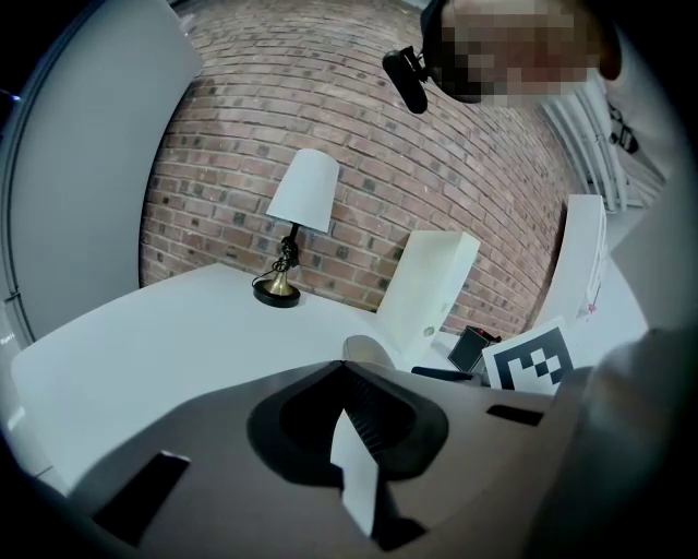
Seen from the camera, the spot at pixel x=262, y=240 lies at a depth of 51.0cm.
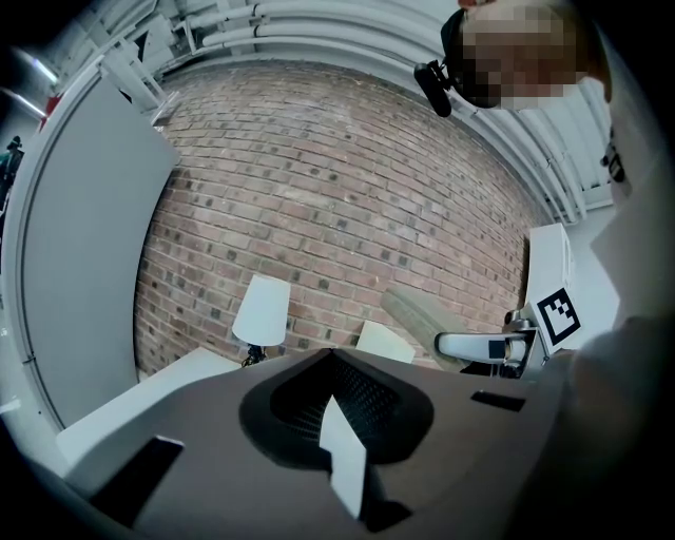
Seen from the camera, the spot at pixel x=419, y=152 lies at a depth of 66.2cm.
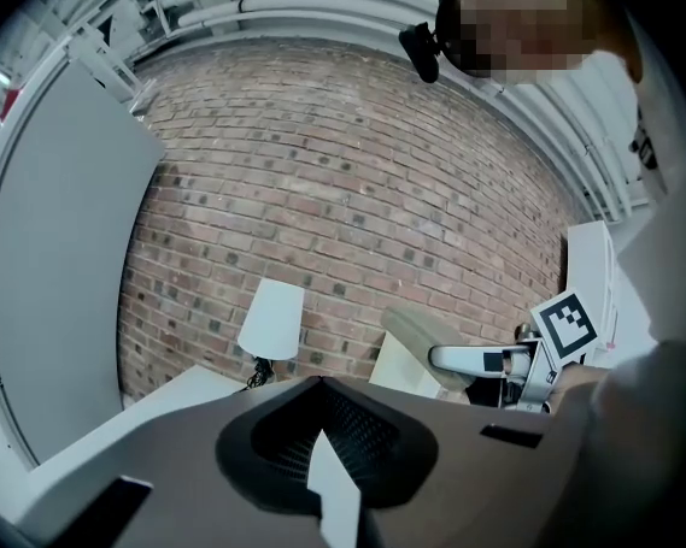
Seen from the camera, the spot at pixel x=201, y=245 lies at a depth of 52.9cm.
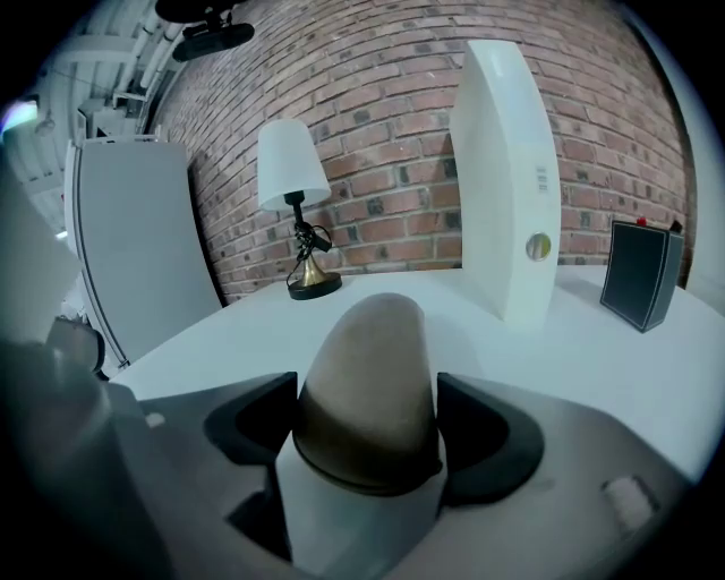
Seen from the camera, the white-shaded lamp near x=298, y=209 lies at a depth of 34.5cm.
